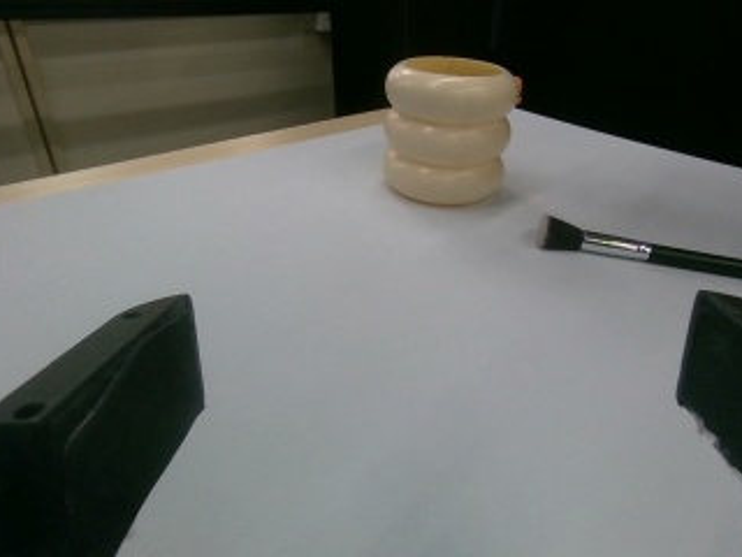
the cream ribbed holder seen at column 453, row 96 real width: 0.097 m
